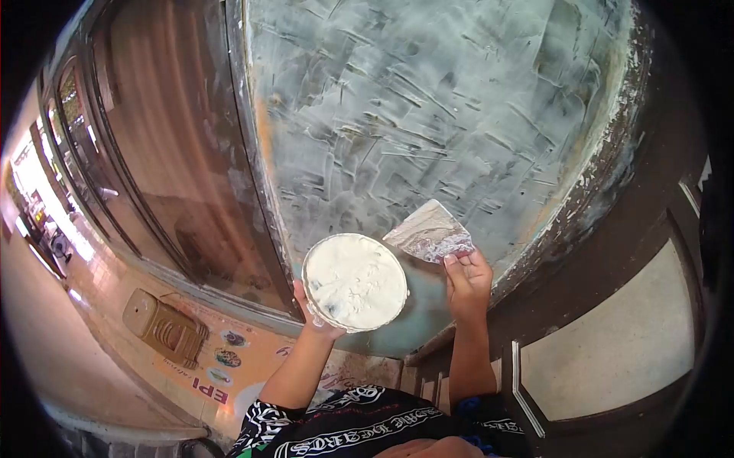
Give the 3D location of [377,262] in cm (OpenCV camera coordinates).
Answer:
(2.9, 4.6, 36.4)

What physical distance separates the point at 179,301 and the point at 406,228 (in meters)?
2.008

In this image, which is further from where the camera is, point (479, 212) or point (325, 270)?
point (479, 212)

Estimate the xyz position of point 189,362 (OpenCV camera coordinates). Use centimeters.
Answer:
(-113.9, 87.7, 110.0)

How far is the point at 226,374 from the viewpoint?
1223mm

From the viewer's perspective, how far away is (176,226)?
120.0 centimetres

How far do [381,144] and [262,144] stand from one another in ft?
0.687

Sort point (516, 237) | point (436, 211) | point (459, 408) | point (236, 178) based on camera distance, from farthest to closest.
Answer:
point (236, 178) → point (516, 237) → point (459, 408) → point (436, 211)

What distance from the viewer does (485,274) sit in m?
0.302

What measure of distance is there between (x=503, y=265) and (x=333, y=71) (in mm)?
537

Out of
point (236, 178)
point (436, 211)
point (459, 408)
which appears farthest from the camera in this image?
point (236, 178)

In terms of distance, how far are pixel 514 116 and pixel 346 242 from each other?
0.324m

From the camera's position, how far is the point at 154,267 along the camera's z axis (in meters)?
1.211

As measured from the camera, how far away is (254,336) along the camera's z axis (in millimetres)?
1488

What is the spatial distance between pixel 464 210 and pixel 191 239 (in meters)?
1.574

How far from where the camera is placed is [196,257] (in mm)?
1413

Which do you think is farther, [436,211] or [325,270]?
[325,270]

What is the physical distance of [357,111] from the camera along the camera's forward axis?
1.004 feet

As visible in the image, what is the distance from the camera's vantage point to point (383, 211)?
44.5 cm

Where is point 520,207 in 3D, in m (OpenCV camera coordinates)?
(0.304, -0.047, 0.361)

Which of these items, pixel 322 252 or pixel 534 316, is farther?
pixel 534 316

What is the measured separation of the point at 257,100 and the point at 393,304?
15.05 inches

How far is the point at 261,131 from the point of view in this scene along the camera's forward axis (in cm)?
35.4
